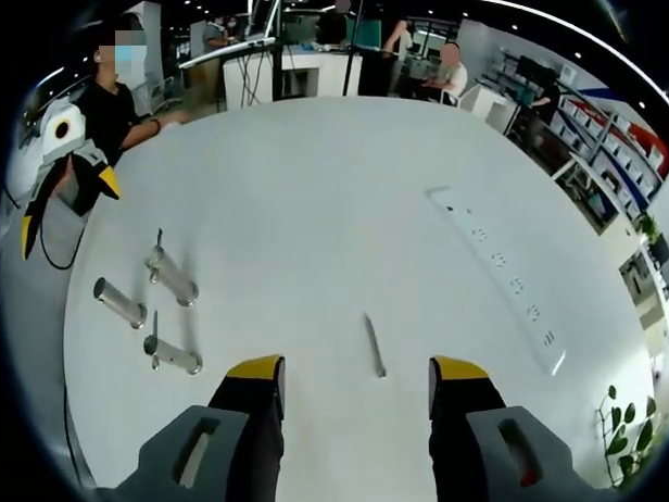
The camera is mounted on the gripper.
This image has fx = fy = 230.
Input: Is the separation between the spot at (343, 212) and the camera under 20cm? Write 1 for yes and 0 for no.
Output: 0
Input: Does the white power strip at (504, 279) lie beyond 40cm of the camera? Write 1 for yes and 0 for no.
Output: 0
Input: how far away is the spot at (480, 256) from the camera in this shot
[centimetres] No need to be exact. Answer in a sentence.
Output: The distance between the camera and the spot at (480, 256) comes out to 23cm.
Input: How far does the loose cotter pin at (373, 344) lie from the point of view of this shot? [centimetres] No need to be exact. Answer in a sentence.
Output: Seen from the camera, the loose cotter pin at (373, 344) lies at a depth of 17cm.
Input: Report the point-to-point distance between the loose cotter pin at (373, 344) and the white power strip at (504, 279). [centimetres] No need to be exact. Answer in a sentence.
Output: The white power strip at (504, 279) lies at a distance from the loose cotter pin at (373, 344) of about 18cm.
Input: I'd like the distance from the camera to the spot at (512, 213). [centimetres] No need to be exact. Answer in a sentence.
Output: In this image, the depth of the spot at (512, 213) is roughly 30cm.
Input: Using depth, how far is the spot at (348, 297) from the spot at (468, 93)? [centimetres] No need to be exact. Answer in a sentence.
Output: distance from the spot at (348, 297) to the spot at (468, 93) is roughly 338cm
